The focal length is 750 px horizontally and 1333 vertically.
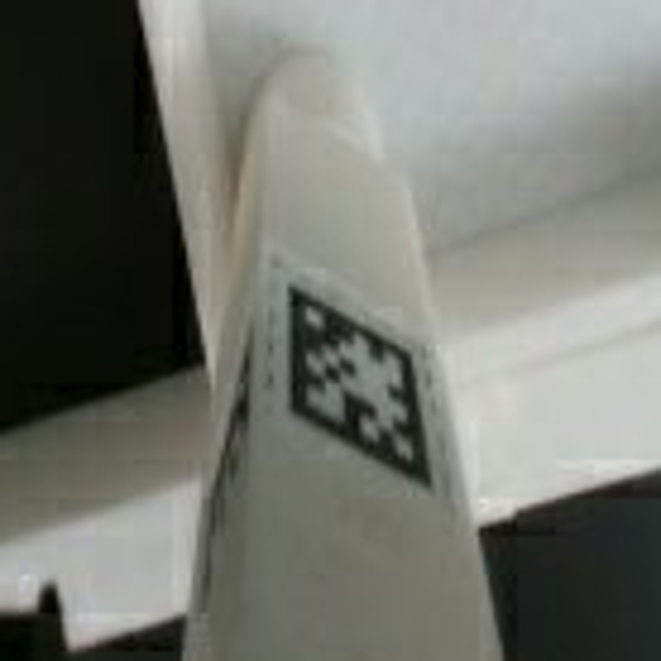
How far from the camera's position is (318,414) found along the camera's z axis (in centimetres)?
9.7

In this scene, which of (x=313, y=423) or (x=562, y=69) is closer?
(x=313, y=423)

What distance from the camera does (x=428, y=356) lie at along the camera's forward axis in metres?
0.116

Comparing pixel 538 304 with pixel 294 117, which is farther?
pixel 538 304

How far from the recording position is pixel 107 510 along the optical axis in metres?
0.175

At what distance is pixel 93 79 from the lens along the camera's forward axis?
0.573 ft

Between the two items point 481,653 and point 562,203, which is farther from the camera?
point 562,203

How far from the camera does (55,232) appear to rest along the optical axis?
0.185m

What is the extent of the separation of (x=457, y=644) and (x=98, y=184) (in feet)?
0.415

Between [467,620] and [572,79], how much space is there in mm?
113

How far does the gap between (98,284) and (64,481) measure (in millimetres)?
28

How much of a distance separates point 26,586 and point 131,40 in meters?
0.075

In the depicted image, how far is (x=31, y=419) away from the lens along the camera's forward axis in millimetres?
199

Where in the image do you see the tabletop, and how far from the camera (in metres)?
[510, 21], 0.173 metres

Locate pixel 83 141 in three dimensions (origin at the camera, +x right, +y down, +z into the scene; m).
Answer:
(-0.058, -0.025, 0.179)

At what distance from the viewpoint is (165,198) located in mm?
183

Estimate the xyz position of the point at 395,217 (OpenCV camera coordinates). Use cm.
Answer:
(1.2, -1.2, 14.0)

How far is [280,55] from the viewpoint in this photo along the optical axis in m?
0.174
